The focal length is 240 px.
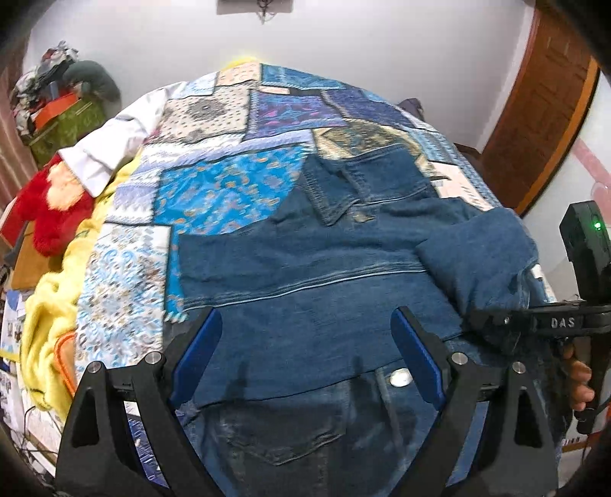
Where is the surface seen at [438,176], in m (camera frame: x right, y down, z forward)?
(0.241, -0.127, 0.362)

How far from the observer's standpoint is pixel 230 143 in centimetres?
38.7

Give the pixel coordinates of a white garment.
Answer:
[115,145]

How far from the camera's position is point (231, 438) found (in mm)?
147

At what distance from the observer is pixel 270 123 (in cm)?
44.9

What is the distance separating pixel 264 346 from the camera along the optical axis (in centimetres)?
21.2

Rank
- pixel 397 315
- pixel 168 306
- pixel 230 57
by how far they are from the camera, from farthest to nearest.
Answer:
pixel 230 57, pixel 168 306, pixel 397 315

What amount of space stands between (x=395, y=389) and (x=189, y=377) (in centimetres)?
16.2

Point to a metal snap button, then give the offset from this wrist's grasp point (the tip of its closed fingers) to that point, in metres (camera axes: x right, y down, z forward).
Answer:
(399, 379), offset (0.080, 0.078, 0.034)

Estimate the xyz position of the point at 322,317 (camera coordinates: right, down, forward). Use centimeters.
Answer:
(1.6, 6.9, 22.0)

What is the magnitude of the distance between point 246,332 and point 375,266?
0.507ft

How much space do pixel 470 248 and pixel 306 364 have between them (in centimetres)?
22.8

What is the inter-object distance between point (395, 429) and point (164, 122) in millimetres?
699

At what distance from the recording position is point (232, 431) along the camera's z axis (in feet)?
0.50

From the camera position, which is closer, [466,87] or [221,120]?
[221,120]

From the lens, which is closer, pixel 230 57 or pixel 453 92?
pixel 230 57

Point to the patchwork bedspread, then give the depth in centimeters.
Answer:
(214, 191), 34.1 centimeters

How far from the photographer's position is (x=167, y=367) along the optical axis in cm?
6.4

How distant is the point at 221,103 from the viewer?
1.620 feet

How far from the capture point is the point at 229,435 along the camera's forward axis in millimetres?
149
